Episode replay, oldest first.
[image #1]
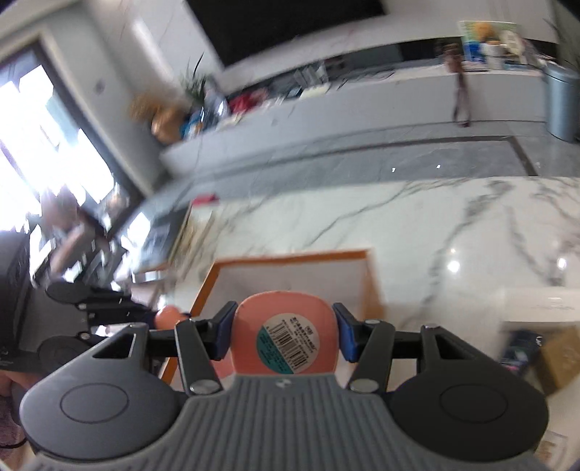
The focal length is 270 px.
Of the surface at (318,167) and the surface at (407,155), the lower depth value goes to the surface at (407,155).
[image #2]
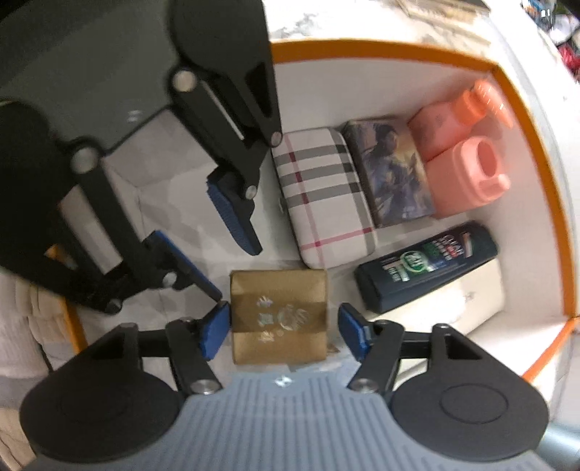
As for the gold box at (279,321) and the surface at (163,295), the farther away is the surface at (163,295).
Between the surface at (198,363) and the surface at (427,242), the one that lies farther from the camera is the surface at (427,242).
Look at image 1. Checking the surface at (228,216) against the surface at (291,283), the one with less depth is the surface at (291,283).
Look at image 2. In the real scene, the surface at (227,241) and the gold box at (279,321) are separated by 80 mm, point to point.
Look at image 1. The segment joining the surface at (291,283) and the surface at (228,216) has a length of 381 mm.
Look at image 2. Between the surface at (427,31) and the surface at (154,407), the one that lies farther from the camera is the surface at (427,31).
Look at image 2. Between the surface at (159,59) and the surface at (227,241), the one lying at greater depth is the surface at (227,241).
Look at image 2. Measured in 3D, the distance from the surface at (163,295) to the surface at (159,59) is 175 mm.
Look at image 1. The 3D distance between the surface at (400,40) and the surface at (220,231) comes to 1575 mm.
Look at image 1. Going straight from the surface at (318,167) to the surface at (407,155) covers 497 mm.
